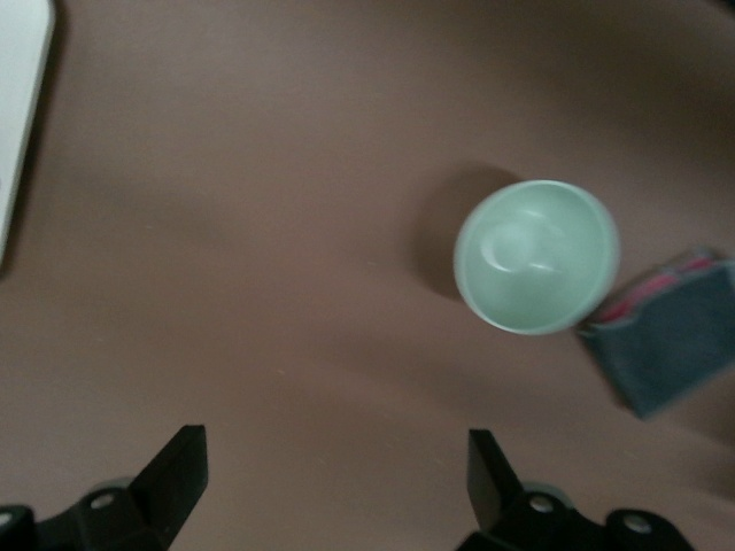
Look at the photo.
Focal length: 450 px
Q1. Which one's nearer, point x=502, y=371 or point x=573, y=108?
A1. point x=573, y=108

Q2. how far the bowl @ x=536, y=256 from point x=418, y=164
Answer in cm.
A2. 12.6 cm

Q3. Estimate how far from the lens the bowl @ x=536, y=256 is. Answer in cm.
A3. 37.4 cm

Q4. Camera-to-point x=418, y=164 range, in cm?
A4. 36.6 cm

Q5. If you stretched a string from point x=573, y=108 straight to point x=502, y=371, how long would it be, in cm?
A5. 23.7 cm

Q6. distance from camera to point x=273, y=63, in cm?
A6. 34.5 cm

